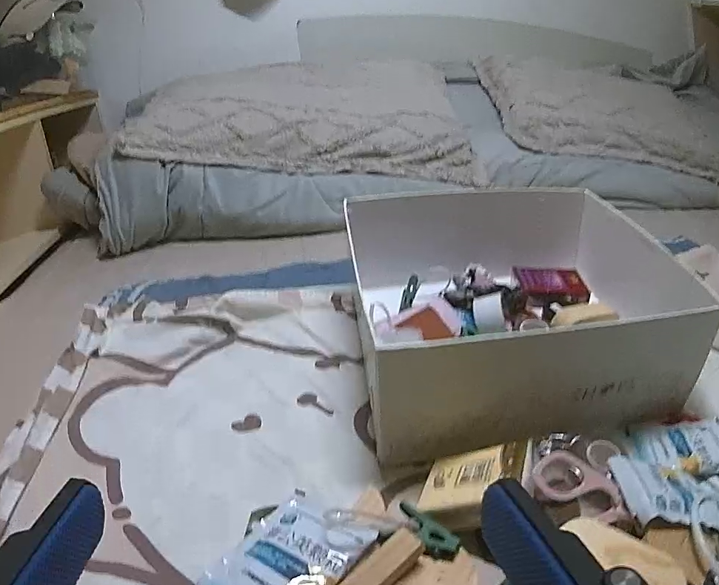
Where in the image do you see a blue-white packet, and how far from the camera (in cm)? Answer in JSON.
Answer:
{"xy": [284, 569], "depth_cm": 21.7}

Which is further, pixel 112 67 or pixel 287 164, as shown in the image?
pixel 112 67

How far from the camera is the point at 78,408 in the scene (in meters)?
0.34

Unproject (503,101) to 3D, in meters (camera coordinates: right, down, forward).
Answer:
(0.353, -0.457, 0.981)

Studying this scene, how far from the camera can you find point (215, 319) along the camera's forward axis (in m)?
0.47

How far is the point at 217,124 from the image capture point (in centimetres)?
77.0

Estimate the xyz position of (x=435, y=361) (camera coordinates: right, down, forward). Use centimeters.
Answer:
(4.8, 4.1, 27.7)

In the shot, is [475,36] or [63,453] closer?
[63,453]

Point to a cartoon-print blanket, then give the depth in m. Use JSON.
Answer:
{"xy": [174, 439], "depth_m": 0.337}

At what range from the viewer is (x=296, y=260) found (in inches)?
27.08

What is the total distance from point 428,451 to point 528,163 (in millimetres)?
722

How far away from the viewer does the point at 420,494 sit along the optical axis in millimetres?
296

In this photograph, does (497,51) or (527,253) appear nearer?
(527,253)

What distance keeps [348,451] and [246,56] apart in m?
1.08

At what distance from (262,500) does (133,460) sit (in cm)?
11.3

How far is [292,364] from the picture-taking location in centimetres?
43.8

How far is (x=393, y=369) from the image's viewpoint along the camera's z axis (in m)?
0.28

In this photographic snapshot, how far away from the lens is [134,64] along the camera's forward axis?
1011 mm

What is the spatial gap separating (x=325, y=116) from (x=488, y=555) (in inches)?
31.44

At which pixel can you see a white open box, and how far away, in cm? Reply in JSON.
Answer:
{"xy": [537, 380], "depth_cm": 29.4}
